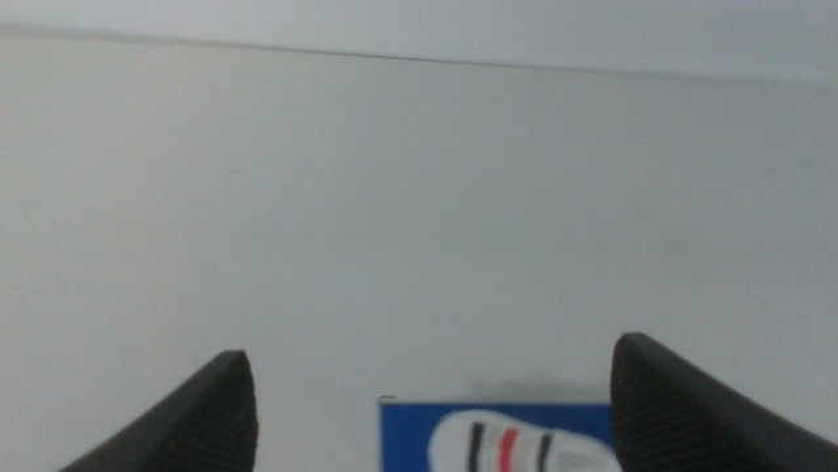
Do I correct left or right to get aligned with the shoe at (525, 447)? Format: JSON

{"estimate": "right"}

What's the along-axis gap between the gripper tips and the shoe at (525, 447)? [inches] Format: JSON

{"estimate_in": 8.7}

